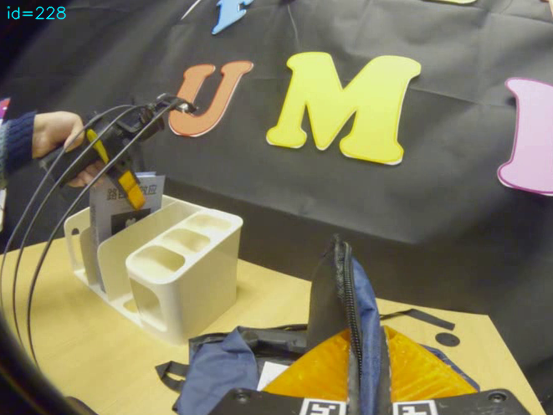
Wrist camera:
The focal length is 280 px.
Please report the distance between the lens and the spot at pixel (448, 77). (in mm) approx. 466 millimetres
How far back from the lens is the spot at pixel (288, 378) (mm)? approx. 85 millimetres
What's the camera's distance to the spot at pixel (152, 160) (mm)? approx. 922 millimetres
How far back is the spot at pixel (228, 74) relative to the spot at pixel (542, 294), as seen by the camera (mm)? approx. 405 millimetres
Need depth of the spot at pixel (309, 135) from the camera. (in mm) approx. 643 millimetres
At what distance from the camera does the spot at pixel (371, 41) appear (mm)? approx. 556 millimetres
